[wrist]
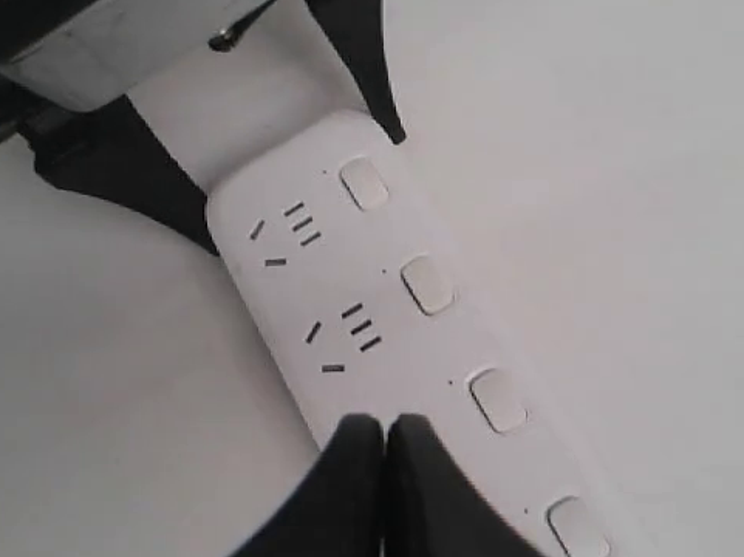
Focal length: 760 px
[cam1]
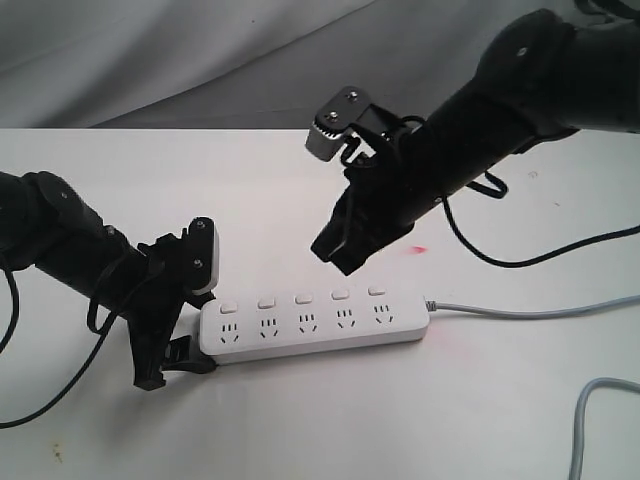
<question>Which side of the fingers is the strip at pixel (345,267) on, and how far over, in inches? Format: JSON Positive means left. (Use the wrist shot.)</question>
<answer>{"left_in": 0.4}</answer>
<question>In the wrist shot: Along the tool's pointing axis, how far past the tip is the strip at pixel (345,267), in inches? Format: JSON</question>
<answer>{"estimate_in": 5.2}</answer>
